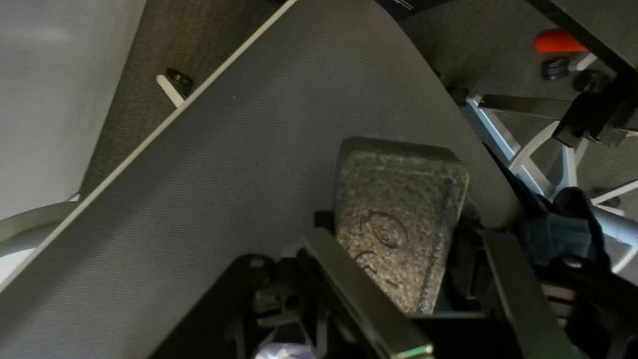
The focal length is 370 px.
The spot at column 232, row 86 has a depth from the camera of 0.213 meters.
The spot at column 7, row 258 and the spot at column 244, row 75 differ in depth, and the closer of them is the spot at column 244, row 75.
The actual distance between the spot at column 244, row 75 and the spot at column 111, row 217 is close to 0.114 meters.
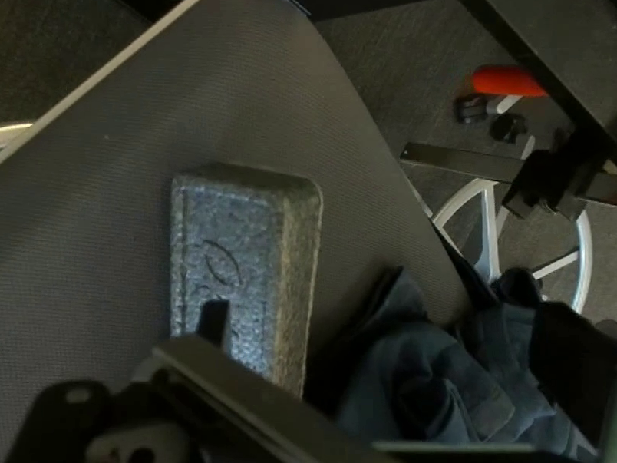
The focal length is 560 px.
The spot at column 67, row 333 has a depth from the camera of 0.217 meters.
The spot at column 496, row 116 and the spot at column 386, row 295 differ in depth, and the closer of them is the spot at column 386, row 295.
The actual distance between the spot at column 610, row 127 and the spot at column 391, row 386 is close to 0.172 meters.
